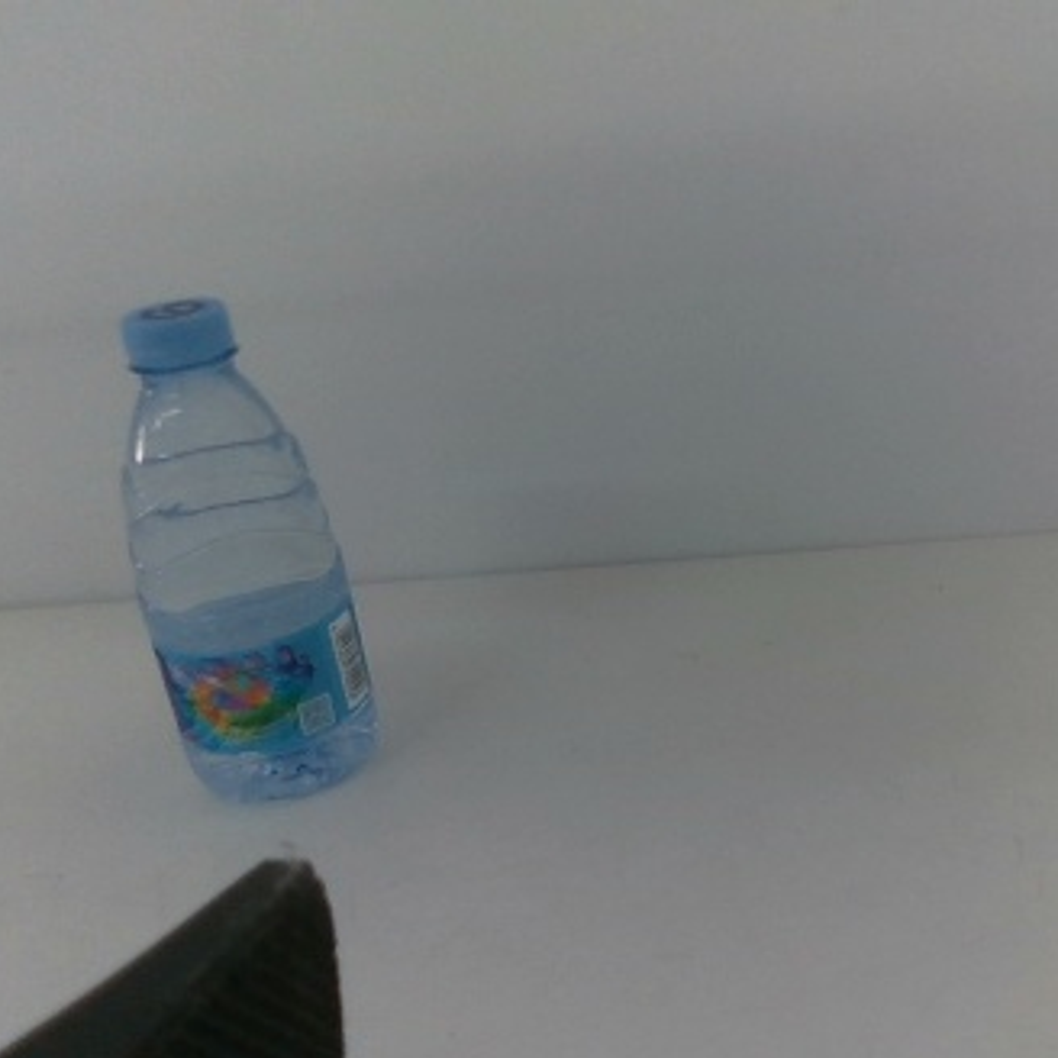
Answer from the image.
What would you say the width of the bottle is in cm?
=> ~6.4 cm
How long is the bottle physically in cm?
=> ~16.8 cm
